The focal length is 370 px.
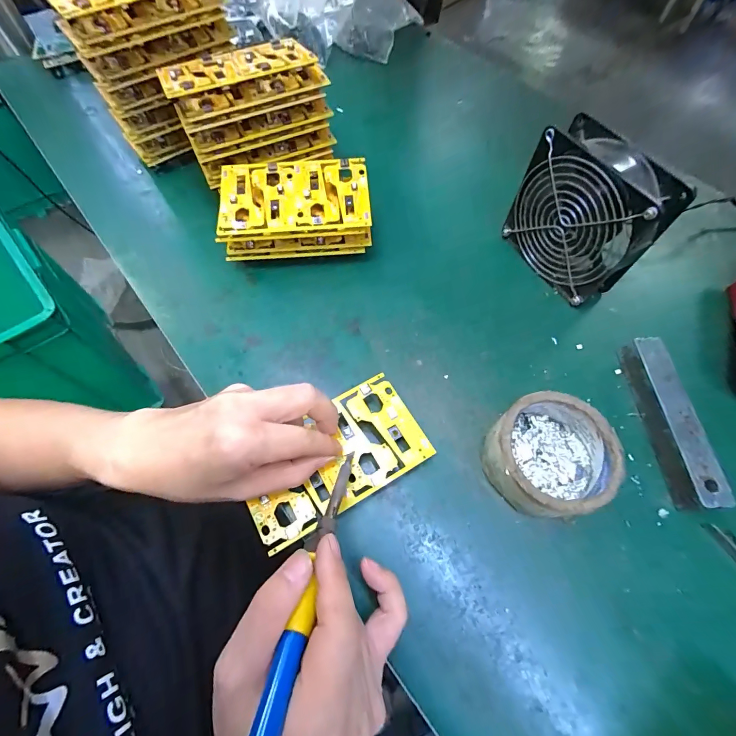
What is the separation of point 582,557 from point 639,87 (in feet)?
8.463

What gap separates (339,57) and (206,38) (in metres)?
0.249

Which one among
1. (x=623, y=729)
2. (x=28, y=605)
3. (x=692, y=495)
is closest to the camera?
(x=28, y=605)

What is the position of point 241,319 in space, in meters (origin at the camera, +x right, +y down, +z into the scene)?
(-0.123, -0.048, 0.359)

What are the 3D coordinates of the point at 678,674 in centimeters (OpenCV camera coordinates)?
(20.0, 19.8, 23.8)

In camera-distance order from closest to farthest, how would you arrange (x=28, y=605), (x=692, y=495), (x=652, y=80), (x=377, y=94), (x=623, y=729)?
(x=28, y=605) → (x=623, y=729) → (x=692, y=495) → (x=377, y=94) → (x=652, y=80)

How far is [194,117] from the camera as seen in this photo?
0.339m

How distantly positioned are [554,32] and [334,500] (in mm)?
2666

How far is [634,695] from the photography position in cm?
23.4

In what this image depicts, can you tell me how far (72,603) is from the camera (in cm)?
22.6

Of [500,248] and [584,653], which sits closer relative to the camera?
[584,653]

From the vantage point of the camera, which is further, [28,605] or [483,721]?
[483,721]

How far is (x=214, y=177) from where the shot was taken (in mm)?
388

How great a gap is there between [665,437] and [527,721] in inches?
8.77

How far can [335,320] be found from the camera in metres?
0.357

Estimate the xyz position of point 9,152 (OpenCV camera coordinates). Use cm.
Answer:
(-118.2, -71.0, 121.2)

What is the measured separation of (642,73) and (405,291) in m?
2.499

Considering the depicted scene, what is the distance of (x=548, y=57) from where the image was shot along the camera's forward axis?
76.06 inches

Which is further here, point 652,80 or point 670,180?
point 652,80

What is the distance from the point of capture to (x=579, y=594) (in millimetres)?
257

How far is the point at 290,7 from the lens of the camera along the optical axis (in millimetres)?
598

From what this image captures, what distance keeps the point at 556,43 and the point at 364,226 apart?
2401 millimetres

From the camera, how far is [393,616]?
0.224 m
